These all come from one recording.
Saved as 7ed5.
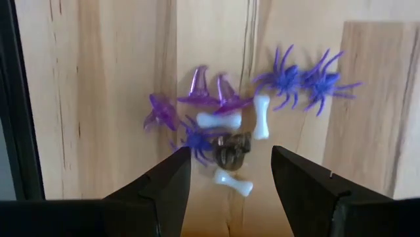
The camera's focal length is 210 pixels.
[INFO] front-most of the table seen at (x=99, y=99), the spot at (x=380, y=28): spot at (x=380, y=28)
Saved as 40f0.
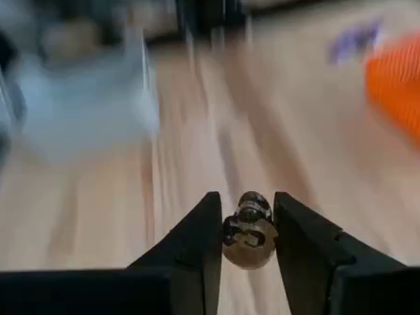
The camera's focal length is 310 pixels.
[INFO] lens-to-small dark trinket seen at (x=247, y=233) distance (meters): 0.092
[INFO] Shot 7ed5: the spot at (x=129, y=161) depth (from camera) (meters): 0.135
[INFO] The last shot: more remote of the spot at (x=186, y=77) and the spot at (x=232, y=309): spot at (x=186, y=77)
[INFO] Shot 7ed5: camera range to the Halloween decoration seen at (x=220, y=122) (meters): 0.121
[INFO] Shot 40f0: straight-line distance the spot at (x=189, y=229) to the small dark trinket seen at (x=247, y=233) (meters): 0.024
